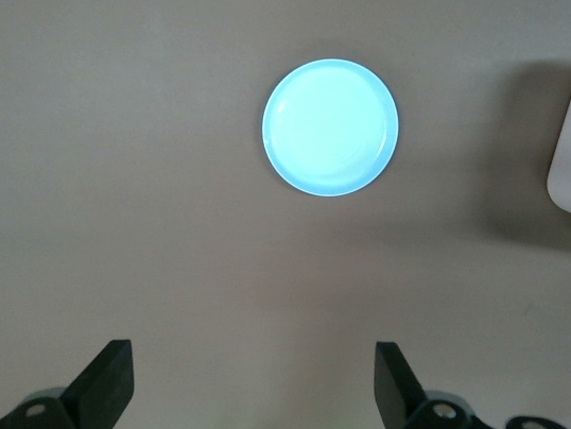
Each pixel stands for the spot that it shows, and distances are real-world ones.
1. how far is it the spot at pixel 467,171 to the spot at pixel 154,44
The distance separating the spot at pixel 467,171 and the spot at pixel 154,44 is roughly 47.7 cm.
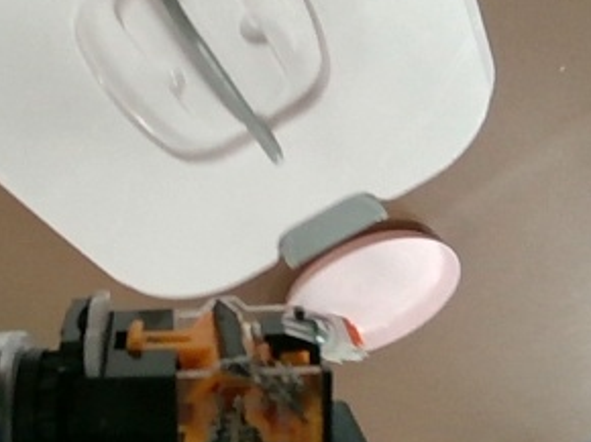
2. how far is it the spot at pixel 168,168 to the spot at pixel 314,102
The distance separating the spot at pixel 168,168 and the spot at pixel 314,102 is roughly 7.9 cm.
